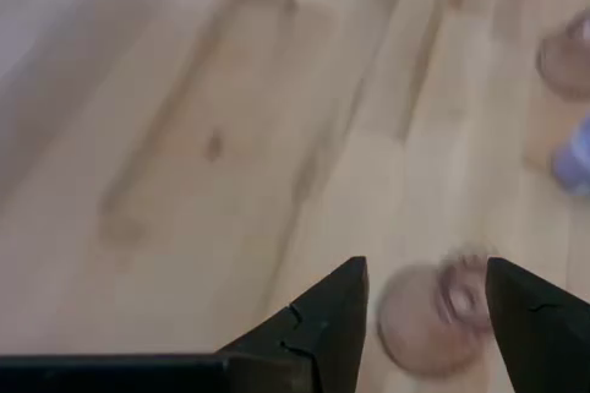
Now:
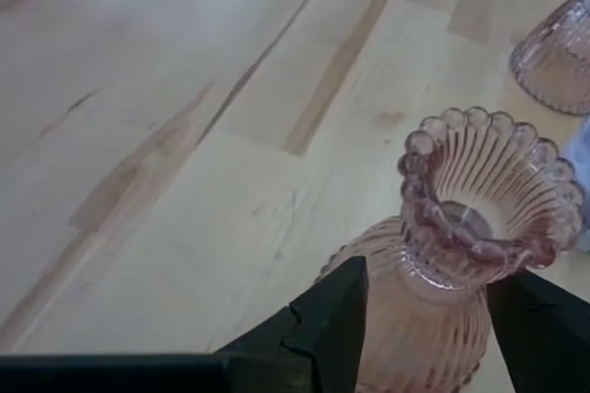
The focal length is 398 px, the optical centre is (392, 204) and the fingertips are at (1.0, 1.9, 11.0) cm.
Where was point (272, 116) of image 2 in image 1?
[384, 116]
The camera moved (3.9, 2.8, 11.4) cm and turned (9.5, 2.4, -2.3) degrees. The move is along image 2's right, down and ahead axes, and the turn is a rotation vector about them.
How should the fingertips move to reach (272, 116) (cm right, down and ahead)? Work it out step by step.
Match in image 1: (384, 116)
Lens distortion: small
With the camera's turn undone = (384, 116) rotated by (-9.5, -2.4, 2.3) degrees = (370, 183)
Shift in x = 370 - 272 = 98 px
Pixels from centre = 370 - 392 = -22 px
Depth = (focal length * move right - pixels from centre * move ahead) / shift = (398 * 3.9 - (-22) * 11.4) / 98 = (1552.2 - (-250.8)) / 98 = 1803 / 98 = 18.4 cm
Right of the camera = (x - centre x) * depth / focal length = (272 - 392) * 18.4 / 398 = -5.5 cm
Down from the camera = (y - centre y) * depth / focal length = (116 - 204) * 18.4 / 398 = -4.1 cm
From the fingertips = (right, down, depth) - fingertips = (-5.5, -4.1, 18.4) - (1.0, 1.9, 11.0) = (-6.5, -6.0, 7.4) cm
Would the fingertips close on that exact spot? no
